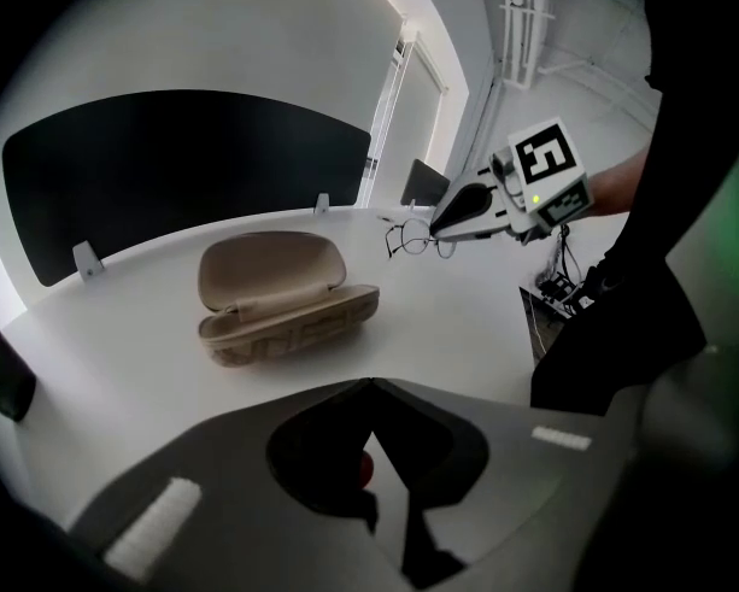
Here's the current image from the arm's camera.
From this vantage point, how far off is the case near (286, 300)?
18.6cm.
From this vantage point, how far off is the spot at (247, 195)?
33.1cm.
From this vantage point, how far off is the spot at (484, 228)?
18.4cm.
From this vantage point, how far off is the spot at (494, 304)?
34.1cm.
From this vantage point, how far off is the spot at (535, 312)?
209.7cm.
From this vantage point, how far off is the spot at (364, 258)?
35.0cm.
